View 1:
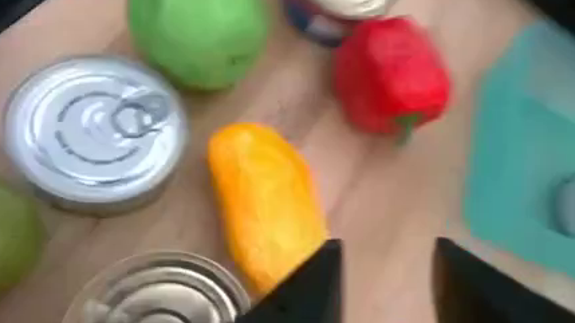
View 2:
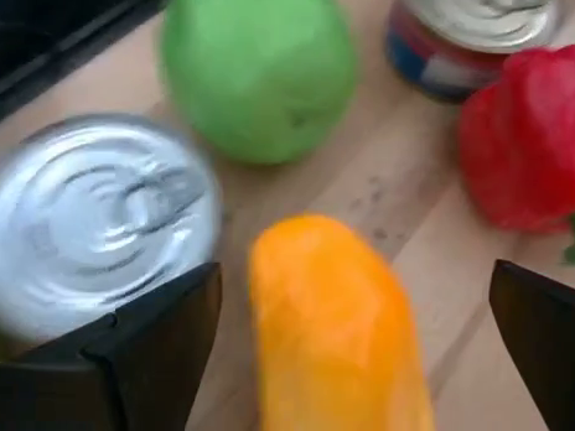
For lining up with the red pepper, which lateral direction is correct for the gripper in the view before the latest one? right
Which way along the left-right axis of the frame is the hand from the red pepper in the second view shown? left
